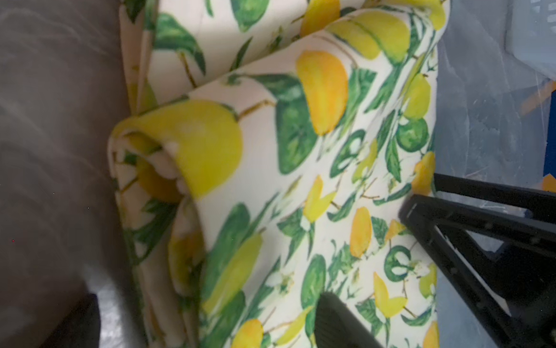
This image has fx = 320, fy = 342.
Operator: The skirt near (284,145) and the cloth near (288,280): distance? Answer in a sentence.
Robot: It comes to 62 mm.
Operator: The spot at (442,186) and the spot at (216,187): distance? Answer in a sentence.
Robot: It comes to 206 mm.
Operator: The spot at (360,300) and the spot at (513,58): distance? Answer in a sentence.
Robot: It comes to 371 mm.
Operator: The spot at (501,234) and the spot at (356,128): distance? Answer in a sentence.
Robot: It comes to 100 mm.
